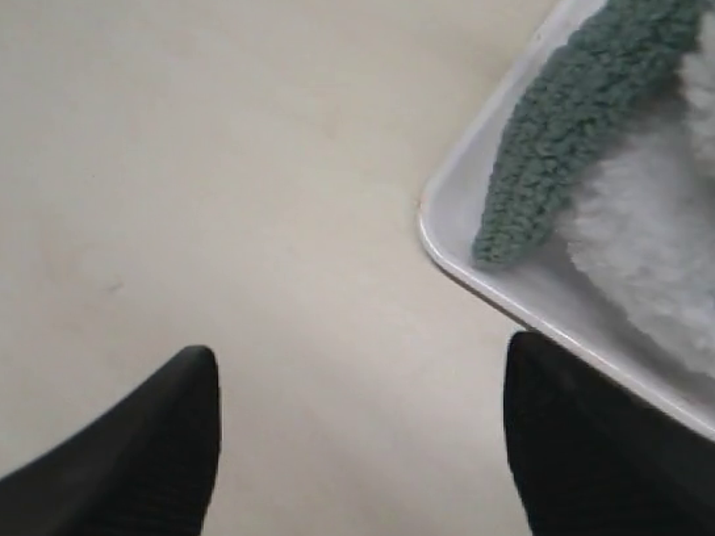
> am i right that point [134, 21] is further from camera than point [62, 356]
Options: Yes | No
Yes
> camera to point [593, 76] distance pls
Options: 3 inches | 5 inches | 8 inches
8 inches
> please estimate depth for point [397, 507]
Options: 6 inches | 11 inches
11 inches
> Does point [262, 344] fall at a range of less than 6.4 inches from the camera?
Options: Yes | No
No
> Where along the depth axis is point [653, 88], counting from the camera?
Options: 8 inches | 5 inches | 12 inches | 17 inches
8 inches
